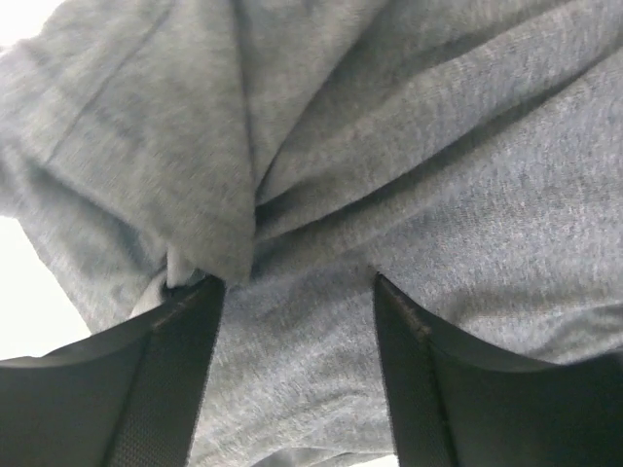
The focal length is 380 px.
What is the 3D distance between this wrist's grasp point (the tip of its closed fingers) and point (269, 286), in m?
0.013

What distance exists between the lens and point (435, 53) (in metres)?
0.114

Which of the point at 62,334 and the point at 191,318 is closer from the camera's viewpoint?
the point at 191,318

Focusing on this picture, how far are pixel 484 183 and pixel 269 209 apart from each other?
2.90 inches

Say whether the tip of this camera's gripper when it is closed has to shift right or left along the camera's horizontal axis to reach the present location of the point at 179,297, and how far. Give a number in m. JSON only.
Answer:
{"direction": "left", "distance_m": 0.034}

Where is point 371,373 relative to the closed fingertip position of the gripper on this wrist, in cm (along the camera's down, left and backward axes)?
(4.2, -3.2, -1.4)

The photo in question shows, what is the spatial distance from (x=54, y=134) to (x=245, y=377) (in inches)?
4.31

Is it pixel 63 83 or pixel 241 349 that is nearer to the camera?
pixel 63 83

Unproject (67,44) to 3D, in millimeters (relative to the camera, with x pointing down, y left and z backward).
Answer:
(-56, 71, -110)

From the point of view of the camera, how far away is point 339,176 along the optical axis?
0.403 feet

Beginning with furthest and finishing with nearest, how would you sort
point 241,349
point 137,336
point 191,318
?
point 241,349 → point 191,318 → point 137,336

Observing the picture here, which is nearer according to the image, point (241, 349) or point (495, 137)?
point (495, 137)

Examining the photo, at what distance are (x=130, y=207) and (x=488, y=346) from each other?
107 millimetres

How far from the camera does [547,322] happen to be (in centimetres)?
15.6

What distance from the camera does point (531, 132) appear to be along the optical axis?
4.77 inches

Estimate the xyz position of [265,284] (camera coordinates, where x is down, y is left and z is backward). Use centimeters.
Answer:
(1.7, 1.7, -14.0)

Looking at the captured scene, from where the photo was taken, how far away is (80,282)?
0.450 feet

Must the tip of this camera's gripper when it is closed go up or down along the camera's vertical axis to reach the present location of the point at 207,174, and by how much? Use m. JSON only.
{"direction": "up", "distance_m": 0.036}

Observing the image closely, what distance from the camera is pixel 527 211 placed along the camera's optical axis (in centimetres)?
13.3

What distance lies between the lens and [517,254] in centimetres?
14.0

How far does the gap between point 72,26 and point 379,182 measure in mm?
101

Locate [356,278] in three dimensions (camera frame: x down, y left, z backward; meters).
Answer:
(0.016, -0.017, -0.145)

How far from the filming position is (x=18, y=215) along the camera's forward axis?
128mm

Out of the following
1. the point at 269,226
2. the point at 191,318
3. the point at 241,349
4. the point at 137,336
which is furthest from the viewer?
the point at 241,349

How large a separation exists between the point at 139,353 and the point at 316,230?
7.2 centimetres

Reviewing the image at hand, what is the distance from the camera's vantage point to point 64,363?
6.1 centimetres

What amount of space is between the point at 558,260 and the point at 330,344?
3.65 inches
